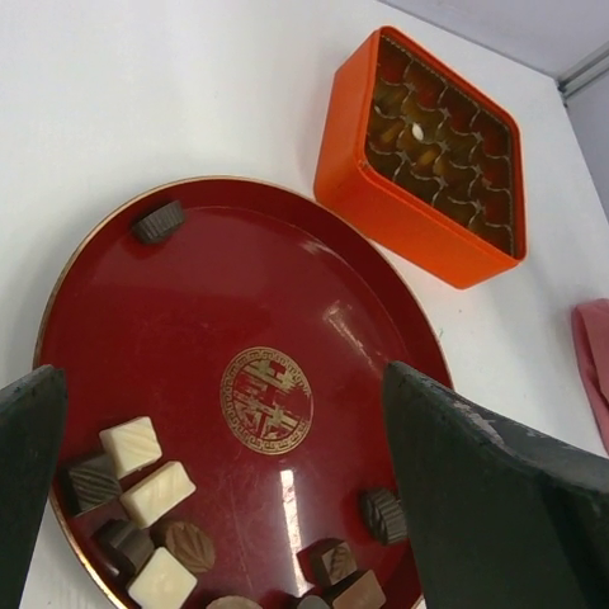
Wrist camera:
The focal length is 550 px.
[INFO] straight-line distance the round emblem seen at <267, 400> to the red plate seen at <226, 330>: 52mm
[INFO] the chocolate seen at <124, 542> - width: 26mm
